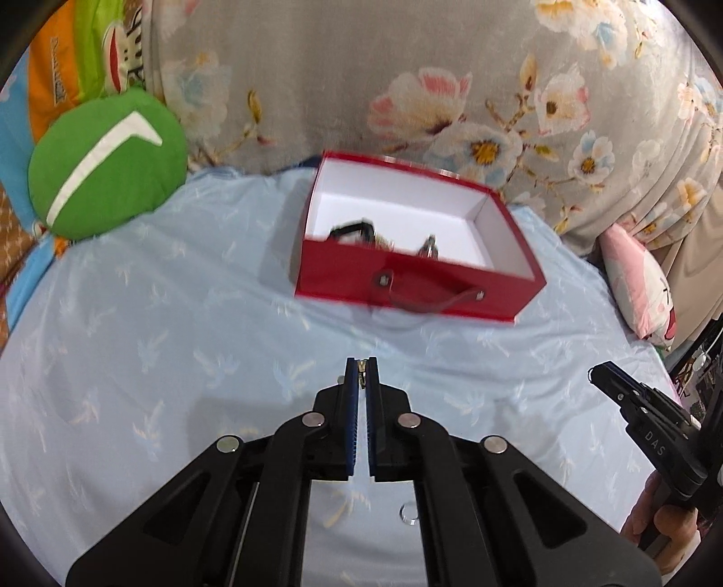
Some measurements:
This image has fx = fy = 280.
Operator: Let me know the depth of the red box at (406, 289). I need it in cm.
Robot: 32.6 centimetres
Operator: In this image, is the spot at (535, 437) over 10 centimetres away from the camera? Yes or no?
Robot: Yes
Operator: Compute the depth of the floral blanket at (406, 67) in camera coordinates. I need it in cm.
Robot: 35.8 centimetres
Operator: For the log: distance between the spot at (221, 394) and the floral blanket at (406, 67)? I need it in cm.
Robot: 54.1 centimetres
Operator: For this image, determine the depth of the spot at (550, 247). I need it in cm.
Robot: 56.8 centimetres
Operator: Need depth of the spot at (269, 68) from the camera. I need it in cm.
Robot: 34.7 centimetres
